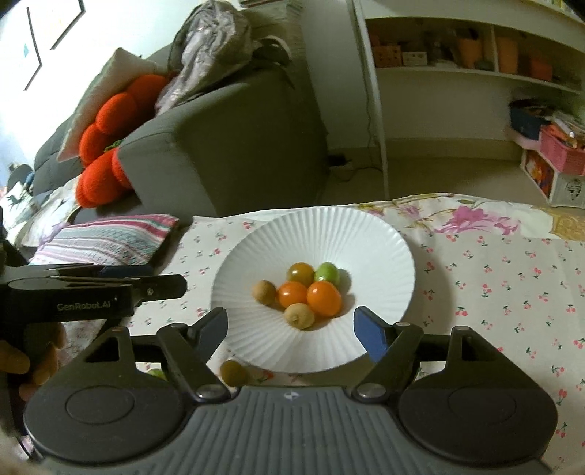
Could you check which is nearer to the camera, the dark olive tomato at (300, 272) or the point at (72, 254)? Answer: dark olive tomato at (300, 272)
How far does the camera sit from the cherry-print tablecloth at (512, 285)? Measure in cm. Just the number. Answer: 23
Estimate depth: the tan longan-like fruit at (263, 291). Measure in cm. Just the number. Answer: 28
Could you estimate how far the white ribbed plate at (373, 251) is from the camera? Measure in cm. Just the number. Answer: 29
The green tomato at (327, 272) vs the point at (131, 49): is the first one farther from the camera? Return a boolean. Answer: False
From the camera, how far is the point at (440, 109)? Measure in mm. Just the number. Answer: 931
